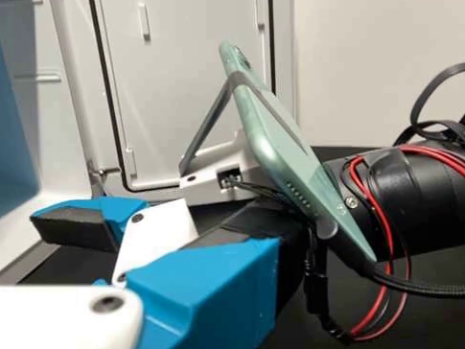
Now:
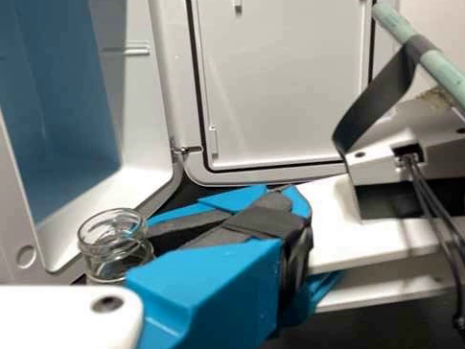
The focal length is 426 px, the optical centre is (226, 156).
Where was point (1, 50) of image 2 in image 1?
out of view
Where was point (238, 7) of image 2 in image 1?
[146, 35]
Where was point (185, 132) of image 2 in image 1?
[102, 155]
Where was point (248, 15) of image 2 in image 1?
[157, 43]
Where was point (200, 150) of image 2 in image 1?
[119, 171]
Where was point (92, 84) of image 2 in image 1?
[6, 110]
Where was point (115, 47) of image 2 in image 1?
[26, 74]
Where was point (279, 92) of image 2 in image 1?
[192, 114]
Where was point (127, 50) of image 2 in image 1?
[38, 76]
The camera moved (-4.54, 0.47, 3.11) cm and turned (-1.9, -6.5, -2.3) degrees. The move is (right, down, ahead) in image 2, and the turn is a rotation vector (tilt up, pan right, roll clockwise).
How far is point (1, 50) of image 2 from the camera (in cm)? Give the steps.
Match in image 1: out of view, so can't triangulate
Estimated depth ≈ 57.0 cm
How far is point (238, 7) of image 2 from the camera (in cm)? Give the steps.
Match in image 1: (146, 35)
Lens distortion: small
Without the rotation = (146, 35) rotated by (1.9, 6.5, 2.3) degrees = (200, 19)
Disparity in x = 200 − 238 = -38 px
Pixels from centre = 200 − 226 = -26 px
Depth = (focal length × move right − pixels from centre × move ahead) ÷ disparity = (426 × (-4.54) − (-26) × 3.11) ÷ (-38) = (-1934.04 − (-80.86)) ÷ (-38) = -1853.18 ÷ (-38) = 48.8 cm
